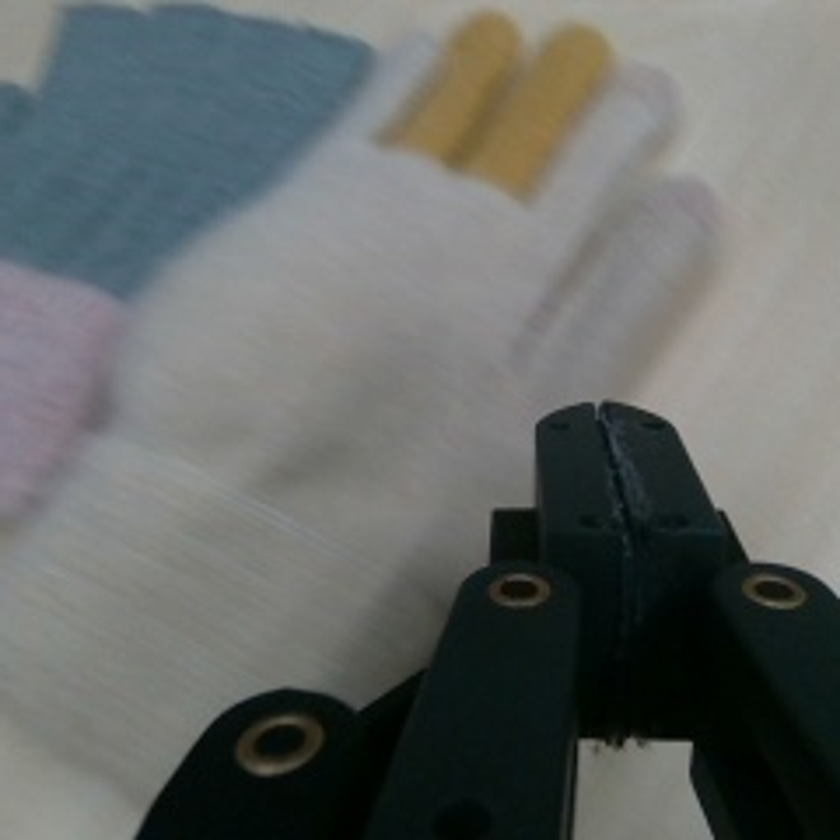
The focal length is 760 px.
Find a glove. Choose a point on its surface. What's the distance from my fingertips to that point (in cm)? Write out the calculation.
Where the fingertips would meet: at (597, 470), depth ≈ 11.4 cm
Glove: at (414, 302), depth ≈ 17.6 cm
Forward = object depth - fingertip depth = 17.6 - 11.4 = 6.2 cm
Right of the fingertips ≈ -3.7 cm
Down from the fingertips ≈ -3.5 cm
Total distance = sqrt(forward^2 + right^2 + down^2) = sqrt(6.2^2 + (-3.7)^2 + (-3.5)^2) = 8.0 cm
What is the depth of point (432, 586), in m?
0.148
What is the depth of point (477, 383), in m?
0.166
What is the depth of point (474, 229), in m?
0.184
